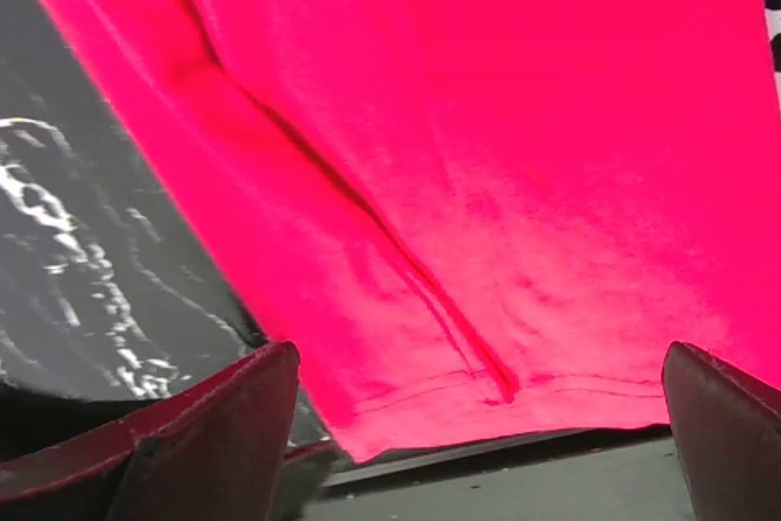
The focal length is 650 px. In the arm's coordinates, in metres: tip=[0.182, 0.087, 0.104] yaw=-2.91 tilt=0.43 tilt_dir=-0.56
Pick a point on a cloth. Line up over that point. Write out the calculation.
Cloth: at (455, 116)
Spot straight below the gripper: (560, 197)
Error right in the image ≈ -0.036 m
Error up in the image ≈ 0.025 m
Image right, in the arm's axes = (cos(yaw), sin(yaw)) = (cos(-2.91), sin(-2.91)) = (-0.973, -0.230)
Image up, in the arm's axes = (-sin(yaw), cos(yaw)) = (0.230, -0.973)
Move = error right × image right + error up × image up = -0.036 × (-0.973, -0.230) + 0.025 × (0.230, -0.973) = (0.041, -0.016) m
Target = tip + move = (0.182, 0.087) + (0.041, -0.016) = (0.223, 0.071) m
Length of the move = √(0.041² + (-0.016)²) = 0.044 m
Already lined up (within 0.02 m)? 0.044 ≥ 0.02, so no
